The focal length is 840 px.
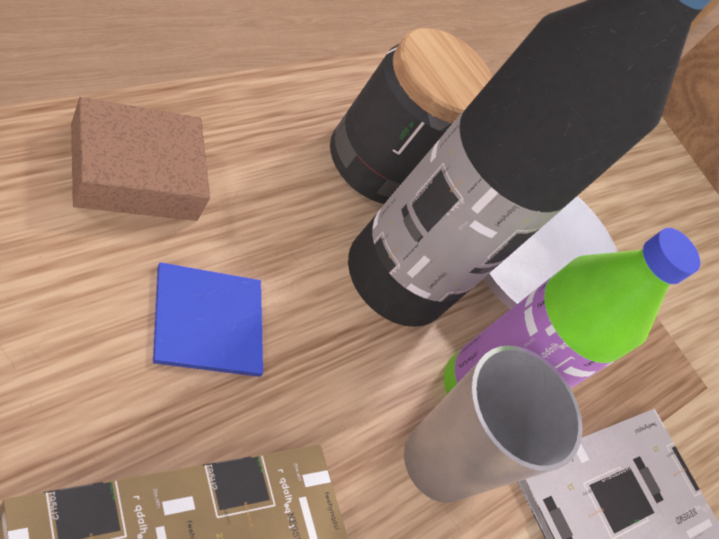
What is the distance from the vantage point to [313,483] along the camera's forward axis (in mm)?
493

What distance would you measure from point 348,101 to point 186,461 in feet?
1.16

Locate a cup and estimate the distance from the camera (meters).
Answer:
[511, 413], 0.554 meters

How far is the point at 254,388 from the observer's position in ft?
1.77

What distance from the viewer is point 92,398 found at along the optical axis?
48.6cm

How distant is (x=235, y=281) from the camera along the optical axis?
1.860 feet

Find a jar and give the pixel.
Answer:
(405, 110)

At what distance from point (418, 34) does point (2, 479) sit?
39.9 centimetres

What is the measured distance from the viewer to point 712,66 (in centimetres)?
89.9

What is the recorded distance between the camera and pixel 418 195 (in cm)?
54.8

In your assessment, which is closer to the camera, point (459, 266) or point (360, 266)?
point (459, 266)

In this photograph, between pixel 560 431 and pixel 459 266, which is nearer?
pixel 560 431

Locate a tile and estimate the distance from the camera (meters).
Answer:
[208,321], 0.541 meters

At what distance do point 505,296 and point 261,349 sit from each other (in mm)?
196

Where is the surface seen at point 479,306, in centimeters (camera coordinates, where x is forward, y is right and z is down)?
(66.7, 9.5, 2.9)

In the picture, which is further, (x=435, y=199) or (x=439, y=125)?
(x=439, y=125)

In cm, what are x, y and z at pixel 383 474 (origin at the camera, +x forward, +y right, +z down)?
(54.9, 1.5, 13.4)

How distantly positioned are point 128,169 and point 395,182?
0.669 feet

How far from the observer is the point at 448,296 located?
58.9 cm

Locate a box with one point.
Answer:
[137, 161]

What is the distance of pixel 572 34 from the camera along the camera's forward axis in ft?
1.46
